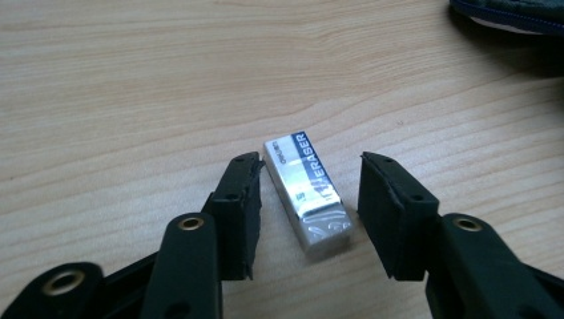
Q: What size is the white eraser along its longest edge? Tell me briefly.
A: The estimate for the length of the white eraser is 4.6 centimetres.
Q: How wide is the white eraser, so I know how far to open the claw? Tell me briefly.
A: The true width of the white eraser is 1.9 centimetres.
